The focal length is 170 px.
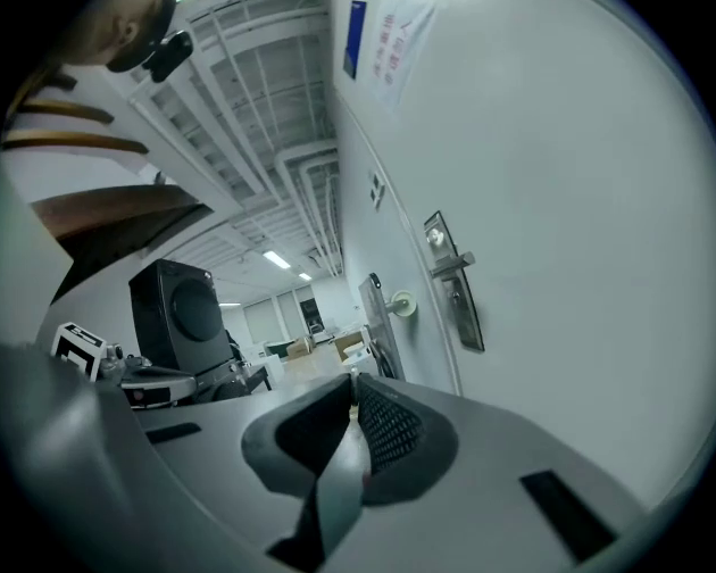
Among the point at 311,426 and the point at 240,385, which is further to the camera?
the point at 240,385

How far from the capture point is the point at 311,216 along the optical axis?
2158 millimetres

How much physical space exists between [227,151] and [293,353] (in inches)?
202.20

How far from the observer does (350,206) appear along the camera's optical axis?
1452mm

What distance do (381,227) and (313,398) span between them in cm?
91.8

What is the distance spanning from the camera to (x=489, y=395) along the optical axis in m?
0.33

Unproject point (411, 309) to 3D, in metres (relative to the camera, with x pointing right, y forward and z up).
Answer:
(0.245, 0.756, -0.106)

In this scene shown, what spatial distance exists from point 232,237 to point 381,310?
2.42 m

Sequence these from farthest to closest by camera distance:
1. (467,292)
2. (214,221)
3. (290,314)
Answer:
1. (290,314)
2. (214,221)
3. (467,292)

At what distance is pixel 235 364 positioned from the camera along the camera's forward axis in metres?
1.23

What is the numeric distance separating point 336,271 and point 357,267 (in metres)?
2.92

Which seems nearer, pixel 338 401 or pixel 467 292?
pixel 338 401

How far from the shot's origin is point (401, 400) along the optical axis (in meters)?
0.07

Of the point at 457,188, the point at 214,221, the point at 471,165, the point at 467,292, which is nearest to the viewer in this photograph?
the point at 471,165

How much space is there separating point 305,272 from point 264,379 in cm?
322.5

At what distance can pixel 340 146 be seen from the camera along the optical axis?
3.573 ft

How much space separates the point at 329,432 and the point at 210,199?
200.2 centimetres

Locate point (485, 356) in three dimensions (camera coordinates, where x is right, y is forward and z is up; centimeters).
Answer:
(29.2, 32.3, -15.9)

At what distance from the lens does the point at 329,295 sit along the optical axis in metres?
5.24

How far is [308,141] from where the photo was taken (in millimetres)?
1106

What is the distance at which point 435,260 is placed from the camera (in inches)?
16.39

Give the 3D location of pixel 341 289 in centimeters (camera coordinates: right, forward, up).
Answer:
(-51.2, 531.7, -9.0)

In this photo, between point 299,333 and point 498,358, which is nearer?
point 498,358
